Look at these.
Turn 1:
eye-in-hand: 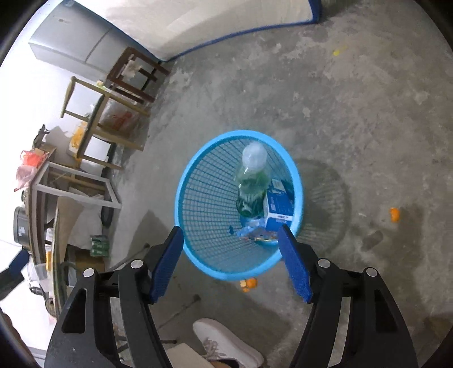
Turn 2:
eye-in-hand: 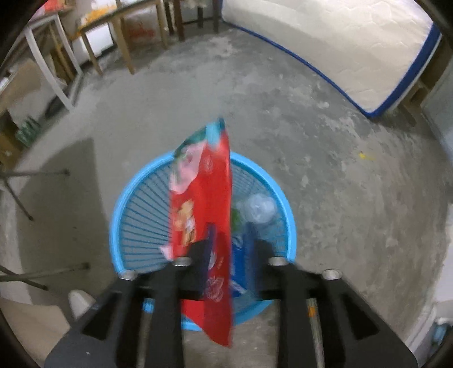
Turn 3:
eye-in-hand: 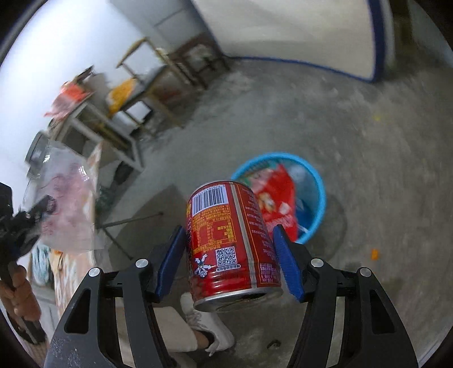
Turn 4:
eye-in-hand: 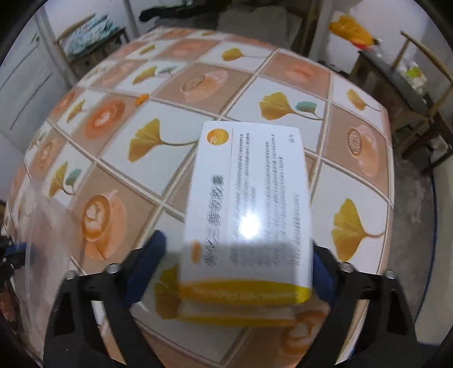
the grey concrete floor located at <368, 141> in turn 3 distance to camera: 0.495 metres
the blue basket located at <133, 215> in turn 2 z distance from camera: 0.258 metres
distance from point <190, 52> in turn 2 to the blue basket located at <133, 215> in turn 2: 0.952 metres
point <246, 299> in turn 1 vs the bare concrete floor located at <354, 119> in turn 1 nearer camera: the bare concrete floor located at <354, 119> in turn 1
